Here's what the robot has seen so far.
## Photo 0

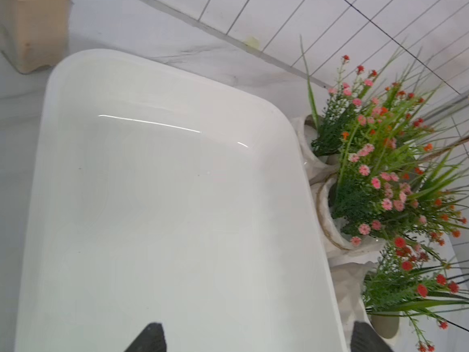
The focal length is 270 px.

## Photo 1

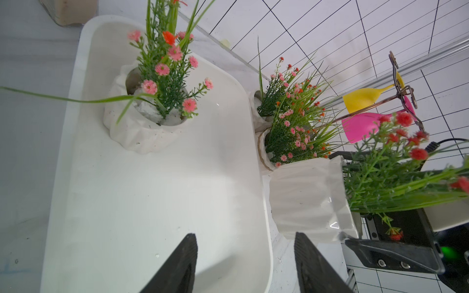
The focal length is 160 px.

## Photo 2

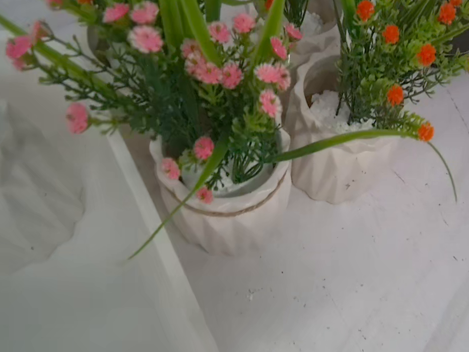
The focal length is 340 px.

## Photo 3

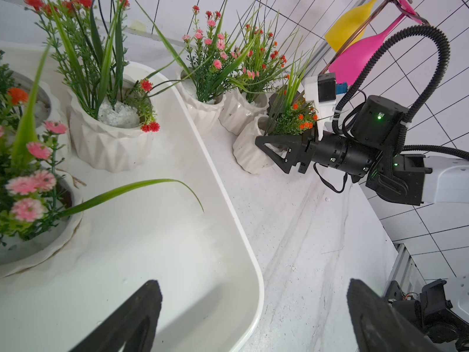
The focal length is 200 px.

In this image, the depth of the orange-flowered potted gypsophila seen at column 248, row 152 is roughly 14.8 inches.
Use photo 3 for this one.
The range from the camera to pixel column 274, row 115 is 14.5 inches.
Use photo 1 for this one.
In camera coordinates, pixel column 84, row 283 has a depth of 6.3 inches.
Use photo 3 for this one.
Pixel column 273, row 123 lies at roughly 14.0 inches from the camera.
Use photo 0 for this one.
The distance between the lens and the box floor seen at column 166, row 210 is 10.9 inches.
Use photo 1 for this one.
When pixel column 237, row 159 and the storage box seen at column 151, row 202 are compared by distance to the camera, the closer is the storage box seen at column 151, row 202.
